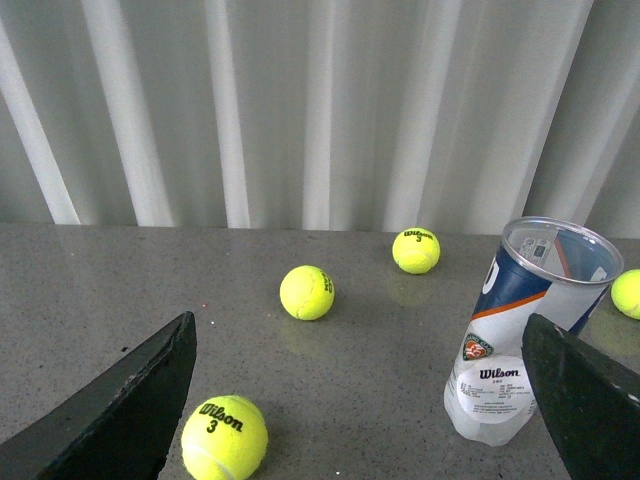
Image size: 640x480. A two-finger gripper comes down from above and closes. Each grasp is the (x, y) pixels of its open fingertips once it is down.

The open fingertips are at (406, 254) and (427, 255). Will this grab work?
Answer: No

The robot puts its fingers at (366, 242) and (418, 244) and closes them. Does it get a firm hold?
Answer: No

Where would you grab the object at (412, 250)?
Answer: [[389, 253], [443, 255]]

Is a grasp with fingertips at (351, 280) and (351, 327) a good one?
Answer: No

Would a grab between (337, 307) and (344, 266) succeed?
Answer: No

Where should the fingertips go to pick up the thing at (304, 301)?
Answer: [[273, 293], [339, 294]]

